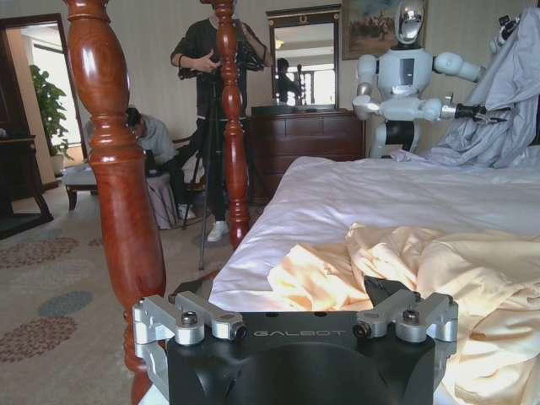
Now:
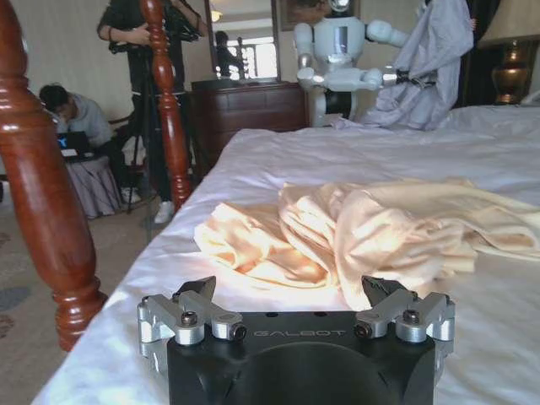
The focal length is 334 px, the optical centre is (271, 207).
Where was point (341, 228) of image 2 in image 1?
[423, 283]
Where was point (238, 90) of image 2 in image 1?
[296, 116]
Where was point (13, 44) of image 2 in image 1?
[122, 86]
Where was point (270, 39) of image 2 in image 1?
[329, 66]
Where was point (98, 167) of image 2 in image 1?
[160, 184]
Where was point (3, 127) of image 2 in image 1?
[103, 159]
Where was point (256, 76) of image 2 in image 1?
[312, 102]
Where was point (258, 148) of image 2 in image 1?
[318, 177]
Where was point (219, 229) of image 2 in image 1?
[296, 273]
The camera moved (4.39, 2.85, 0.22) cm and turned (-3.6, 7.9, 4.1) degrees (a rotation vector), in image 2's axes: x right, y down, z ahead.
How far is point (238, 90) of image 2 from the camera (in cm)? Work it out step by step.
Same point in image 1: (296, 116)
Lens distortion: small
Corrected for the turn = (296, 116) rotated by (3.6, -7.9, -4.1) degrees = (242, 93)
Parallax in x = 242 - 238 = 4 px, too small to triangulate
Depth by eye ~ 313.2 cm
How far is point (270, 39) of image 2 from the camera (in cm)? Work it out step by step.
Same point in image 1: (329, 66)
Lens distortion: small
Corrected for the turn = (329, 66) rotated by (3.6, -7.9, -4.1) degrees = (272, 40)
Parallax in x = 272 - 270 = 2 px, too small to triangulate
Depth by eye ~ 338.1 cm
